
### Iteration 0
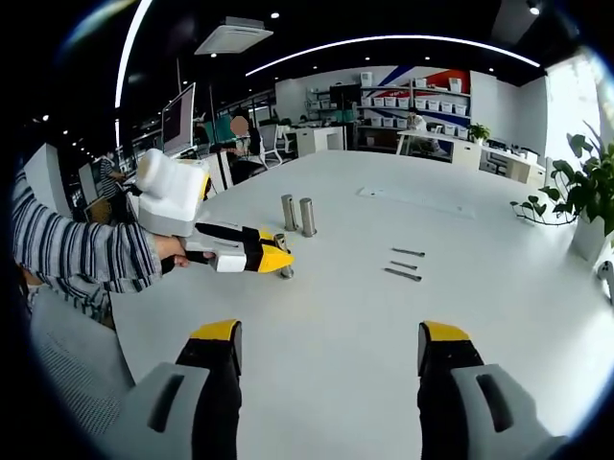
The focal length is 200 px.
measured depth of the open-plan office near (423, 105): 3.652 m

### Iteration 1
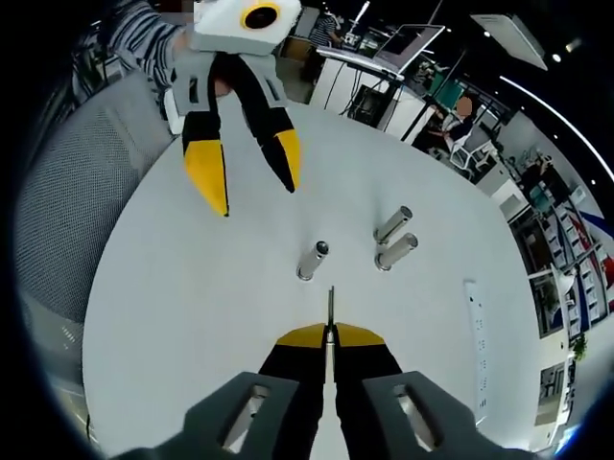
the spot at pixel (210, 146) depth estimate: 0.099 m
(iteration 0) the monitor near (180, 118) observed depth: 0.538 m

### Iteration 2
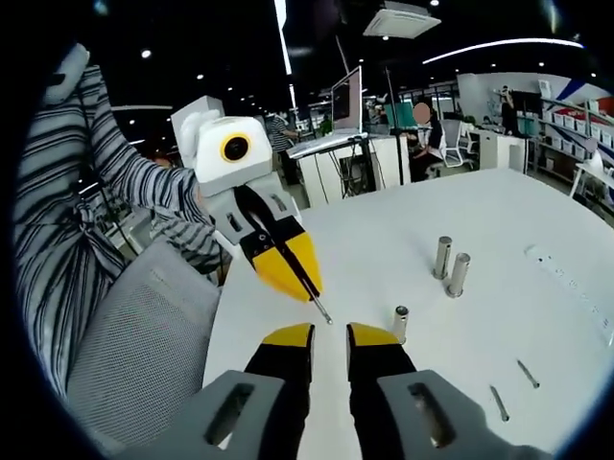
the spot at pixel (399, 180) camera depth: 2.037 m
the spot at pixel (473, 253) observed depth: 0.284 m
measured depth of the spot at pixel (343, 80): 0.631 m
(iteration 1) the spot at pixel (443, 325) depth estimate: 0.246 m
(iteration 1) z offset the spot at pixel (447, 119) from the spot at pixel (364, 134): 1.217 m
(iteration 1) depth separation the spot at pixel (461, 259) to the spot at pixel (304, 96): 2.015 m
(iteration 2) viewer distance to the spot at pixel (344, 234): 0.433 m
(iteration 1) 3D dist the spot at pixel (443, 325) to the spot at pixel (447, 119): 2.402 m
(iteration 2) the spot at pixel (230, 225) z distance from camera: 0.157 m
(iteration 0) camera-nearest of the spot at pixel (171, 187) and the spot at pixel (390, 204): the spot at pixel (171, 187)
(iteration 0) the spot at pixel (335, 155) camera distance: 0.993 m
